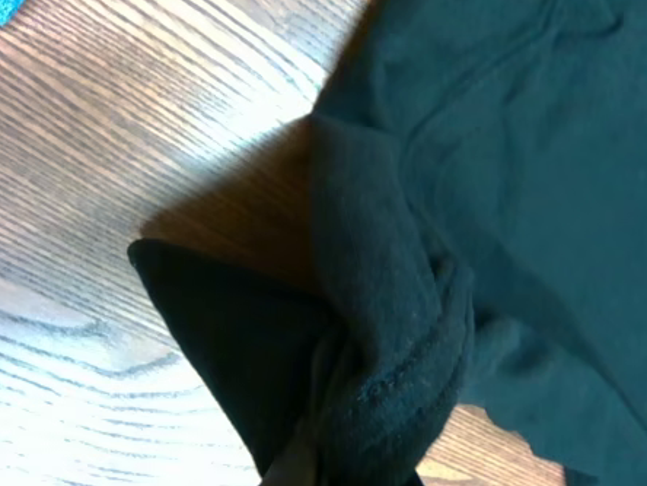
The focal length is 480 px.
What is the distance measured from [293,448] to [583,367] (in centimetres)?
30.2

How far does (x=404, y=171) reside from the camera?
25.4 centimetres

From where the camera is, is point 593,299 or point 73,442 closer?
point 73,442

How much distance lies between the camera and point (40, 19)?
20.5 cm

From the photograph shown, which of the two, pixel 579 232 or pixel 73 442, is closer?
pixel 73 442

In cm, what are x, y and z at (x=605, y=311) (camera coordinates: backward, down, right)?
(-30.7, 4.6, 19.0)

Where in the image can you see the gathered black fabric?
(379, 351)

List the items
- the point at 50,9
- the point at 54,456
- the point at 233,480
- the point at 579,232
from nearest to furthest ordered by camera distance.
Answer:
the point at 50,9
the point at 54,456
the point at 233,480
the point at 579,232

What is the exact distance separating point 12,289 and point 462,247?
0.229 m

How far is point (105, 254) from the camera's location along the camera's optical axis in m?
0.226

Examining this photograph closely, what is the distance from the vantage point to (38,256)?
0.218m

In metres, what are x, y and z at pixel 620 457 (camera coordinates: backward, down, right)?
(-0.330, 0.157, 0.217)

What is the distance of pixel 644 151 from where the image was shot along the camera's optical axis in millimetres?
297

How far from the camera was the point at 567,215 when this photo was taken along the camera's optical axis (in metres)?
0.291

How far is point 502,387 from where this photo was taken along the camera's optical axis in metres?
0.289

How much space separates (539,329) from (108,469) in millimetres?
260

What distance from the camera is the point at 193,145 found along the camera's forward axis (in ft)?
0.751

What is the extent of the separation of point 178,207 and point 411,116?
12.9 cm
